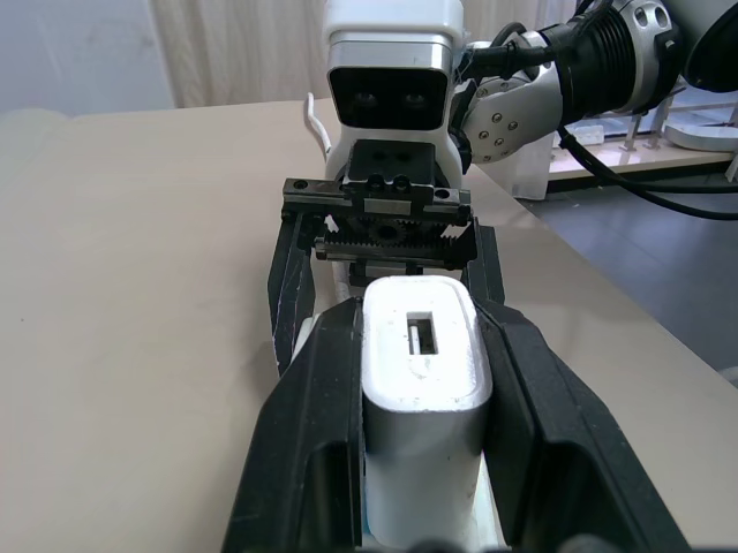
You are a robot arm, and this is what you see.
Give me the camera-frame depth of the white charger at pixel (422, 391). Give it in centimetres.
I'd say 7.4 centimetres.
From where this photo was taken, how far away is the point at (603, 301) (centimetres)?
23.6 centimetres.
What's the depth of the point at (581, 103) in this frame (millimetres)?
254 millimetres from the camera.
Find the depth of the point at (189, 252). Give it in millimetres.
It's about 278 millimetres away.
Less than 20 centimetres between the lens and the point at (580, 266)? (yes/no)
No.
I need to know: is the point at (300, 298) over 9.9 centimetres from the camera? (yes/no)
Yes.
